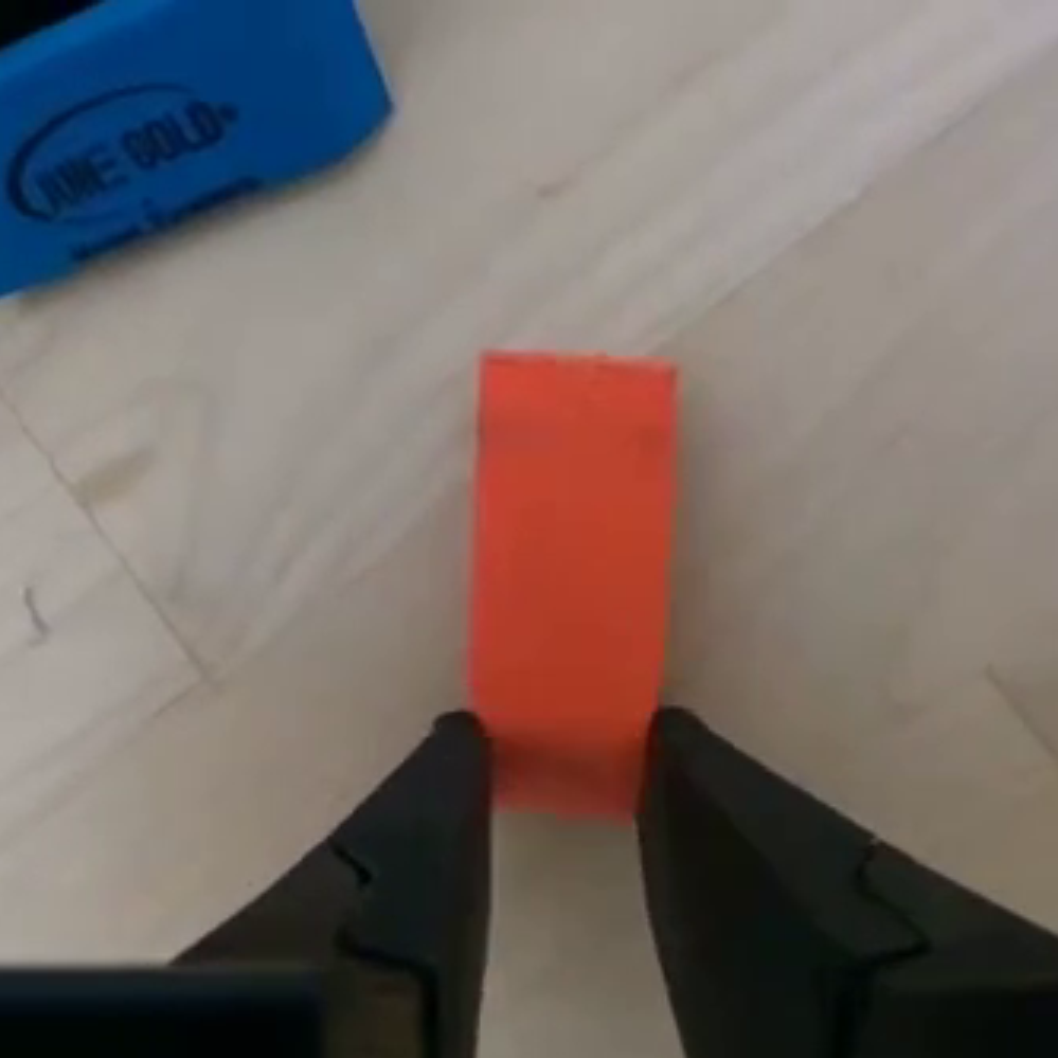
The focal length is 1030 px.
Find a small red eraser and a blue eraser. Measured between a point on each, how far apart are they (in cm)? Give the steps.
Small red eraser: pixel (573, 573), depth ≈ 9.2 cm
Blue eraser: pixel (122, 144), depth ≈ 9.7 cm
Offset across the image ≈ 5.9 cm
Depth offset = 9.7 − 9.2 = 0.5 cm
Straight-line distance = √(offset across the image² + depth offset²) = √(5.9² + 0.5²) = 5.9 cm
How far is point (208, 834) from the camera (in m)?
0.102
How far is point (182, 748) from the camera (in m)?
0.102
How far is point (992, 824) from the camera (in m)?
0.096
